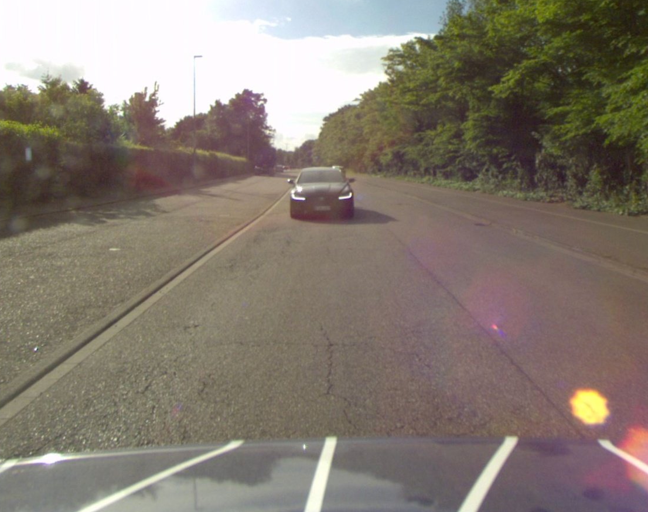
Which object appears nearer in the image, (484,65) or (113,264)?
(113,264)

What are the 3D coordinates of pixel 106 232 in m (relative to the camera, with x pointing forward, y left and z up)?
(12.33, 4.98, 0.59)

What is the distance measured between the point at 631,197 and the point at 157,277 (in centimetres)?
1442

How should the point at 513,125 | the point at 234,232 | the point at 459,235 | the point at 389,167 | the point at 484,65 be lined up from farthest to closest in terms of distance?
1. the point at 389,167
2. the point at 513,125
3. the point at 484,65
4. the point at 234,232
5. the point at 459,235

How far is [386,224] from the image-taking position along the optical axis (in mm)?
13020

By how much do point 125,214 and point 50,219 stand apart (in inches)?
98.9

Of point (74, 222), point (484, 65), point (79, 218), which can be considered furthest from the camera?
point (484, 65)

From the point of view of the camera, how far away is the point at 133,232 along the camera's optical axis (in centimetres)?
1251

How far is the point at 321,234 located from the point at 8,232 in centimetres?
688

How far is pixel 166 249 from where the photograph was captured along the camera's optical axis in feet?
33.8

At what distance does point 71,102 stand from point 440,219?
16581 millimetres

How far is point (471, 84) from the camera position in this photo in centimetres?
2484

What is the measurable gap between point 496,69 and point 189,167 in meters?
21.5

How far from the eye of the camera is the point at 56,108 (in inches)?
814

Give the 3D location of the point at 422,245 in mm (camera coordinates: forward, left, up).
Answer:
(9769, -1776, 238)

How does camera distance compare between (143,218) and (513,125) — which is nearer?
(143,218)

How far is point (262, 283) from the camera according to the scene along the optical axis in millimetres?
7594

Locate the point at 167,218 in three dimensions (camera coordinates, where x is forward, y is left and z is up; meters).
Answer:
(15.78, 4.60, 1.17)

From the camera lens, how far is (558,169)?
74.1ft

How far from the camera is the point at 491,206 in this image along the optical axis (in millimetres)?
17924

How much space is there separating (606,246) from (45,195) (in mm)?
15935

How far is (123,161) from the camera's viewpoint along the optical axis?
23.7 m

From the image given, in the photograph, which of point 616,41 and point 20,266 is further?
point 616,41
